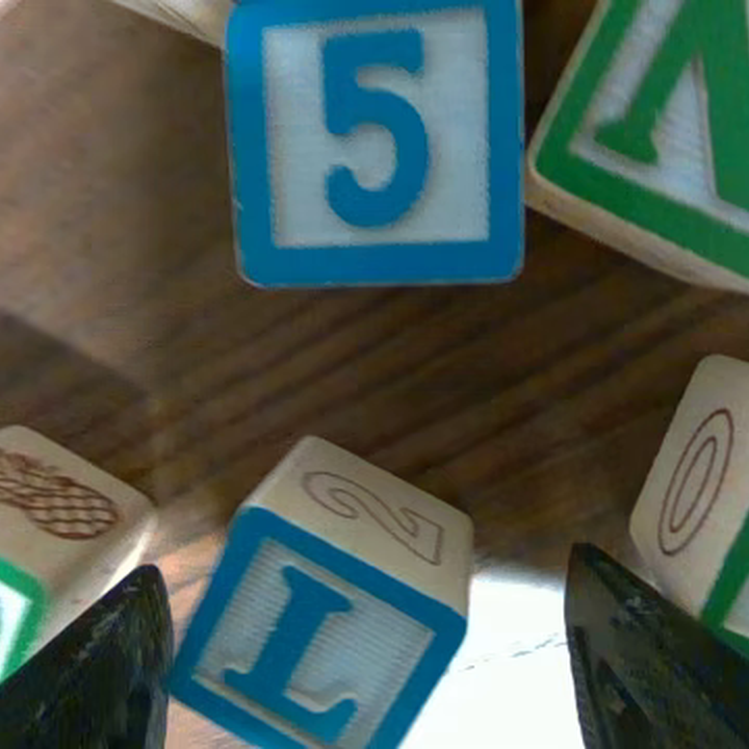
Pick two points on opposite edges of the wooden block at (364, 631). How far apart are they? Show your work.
Real span: about 2.8 cm
Endpoints: (223, 558), (441, 671)
Apparent span = sqrt((441 - 223)^2 + (671 - 558)^2) = 246 px
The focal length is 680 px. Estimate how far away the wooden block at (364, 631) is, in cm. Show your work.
Depth = focal length * real span / apparent span = 680 * 2.8 / 246 = 7.7 cm
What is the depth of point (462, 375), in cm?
10.2
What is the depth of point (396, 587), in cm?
7.6
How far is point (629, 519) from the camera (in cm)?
10.1
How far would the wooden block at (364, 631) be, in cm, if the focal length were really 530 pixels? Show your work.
Depth = focal length * real span / apparent span = 530 * 2.8 / 246 = 6.0 cm
